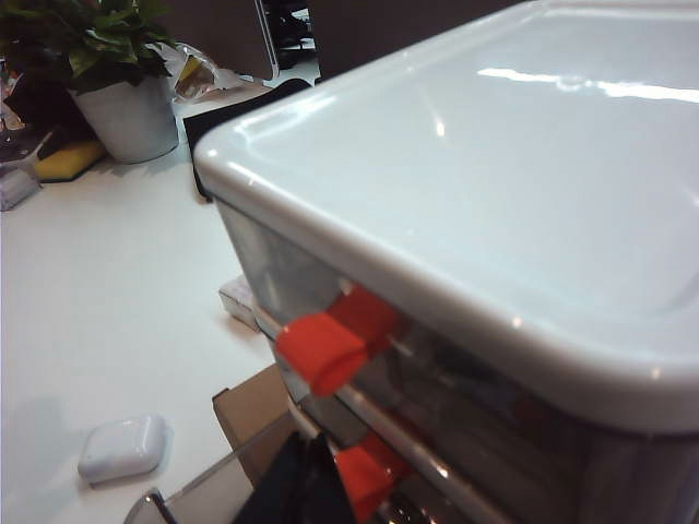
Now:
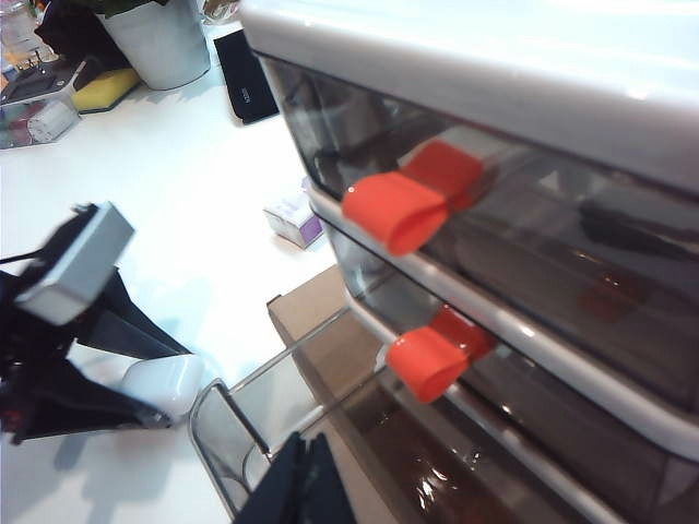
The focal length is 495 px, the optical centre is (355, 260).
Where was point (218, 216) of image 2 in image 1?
[174, 294]
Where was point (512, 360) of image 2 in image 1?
[434, 485]
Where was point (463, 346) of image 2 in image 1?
[389, 471]
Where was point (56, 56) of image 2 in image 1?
[22, 124]
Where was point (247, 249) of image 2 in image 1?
[200, 330]
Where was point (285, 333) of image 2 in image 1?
[231, 433]
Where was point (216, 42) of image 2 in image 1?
[186, 120]
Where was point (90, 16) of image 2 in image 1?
[61, 90]
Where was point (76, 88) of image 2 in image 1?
[40, 158]
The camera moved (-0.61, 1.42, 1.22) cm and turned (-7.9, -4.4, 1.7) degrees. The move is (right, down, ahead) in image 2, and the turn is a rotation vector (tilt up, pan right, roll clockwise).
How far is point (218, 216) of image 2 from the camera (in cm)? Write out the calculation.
Same point in image 1: (174, 294)
Lens distortion: small
Corrected for the turn = (174, 294) rotated by (7.9, 4.4, -1.7) degrees = (216, 230)
Parallax in y = 230 - 216 = 14 px
Pixels from centre = 230 - 260 = -30 px
Depth = (focal length × move down - pixels from centre × move ahead) / parallax = (495 × 1.42 - (-30) × 1.22) / 14 = (702.9 - (-36.6)) / 14 = 739.5 / 14 = 52.8 cm
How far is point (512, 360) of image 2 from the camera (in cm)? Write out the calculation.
Same point in image 1: (434, 485)
Lens distortion: small
Corrected for the turn = (434, 485) rotated by (7.9, 4.4, -1.7) degrees = (474, 407)
Parallax in y = 407 - 360 = 47 px
Pixels from centre = 407 - 260 = 147 px
Depth = (focal length × move down - pixels from centre × move ahead) / parallax = (495 × 1.42 - 147 × 1.22) / 47 = (702.9 - 179.34) / 47 = 523.56 / 47 = 11.1 cm
